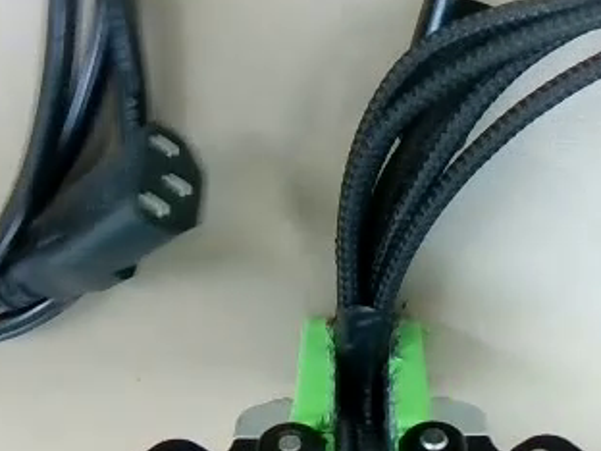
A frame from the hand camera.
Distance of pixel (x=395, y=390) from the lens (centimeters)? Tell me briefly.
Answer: Pixel (x=395, y=390) is at a depth of 12.7cm.
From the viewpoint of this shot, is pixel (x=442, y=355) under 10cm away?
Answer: No.
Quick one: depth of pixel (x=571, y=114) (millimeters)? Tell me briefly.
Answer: The z-distance from the camera to pixel (x=571, y=114) is 143mm.
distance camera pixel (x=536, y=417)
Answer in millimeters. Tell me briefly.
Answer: Pixel (x=536, y=417) lies at roughly 170mm from the camera.
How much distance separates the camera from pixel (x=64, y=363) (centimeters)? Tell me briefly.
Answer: From where the picture was taken, pixel (x=64, y=363) is about 17.4cm away.
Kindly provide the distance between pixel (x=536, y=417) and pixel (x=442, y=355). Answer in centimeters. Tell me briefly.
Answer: The distance of pixel (x=536, y=417) from pixel (x=442, y=355) is about 3.3cm.
